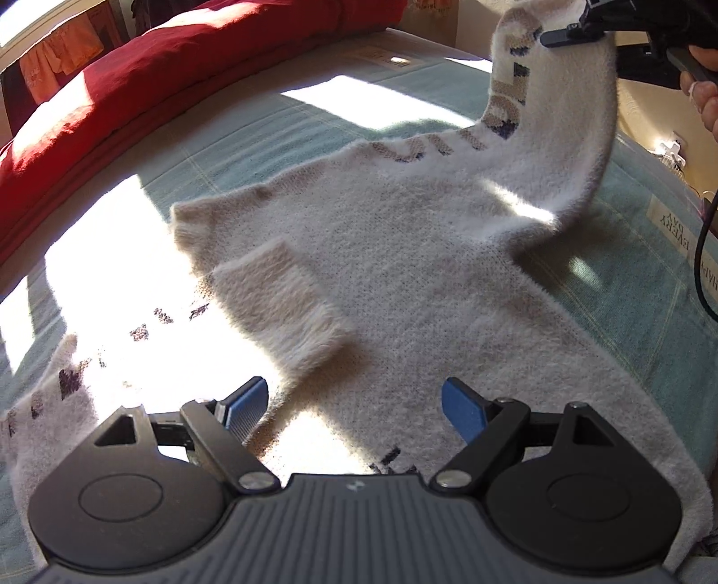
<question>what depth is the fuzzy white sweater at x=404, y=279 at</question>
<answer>approximately 22.6 cm</answer>
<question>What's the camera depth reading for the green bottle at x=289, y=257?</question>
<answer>not in frame</answer>
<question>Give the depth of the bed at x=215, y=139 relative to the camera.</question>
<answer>approximately 37.9 cm</answer>
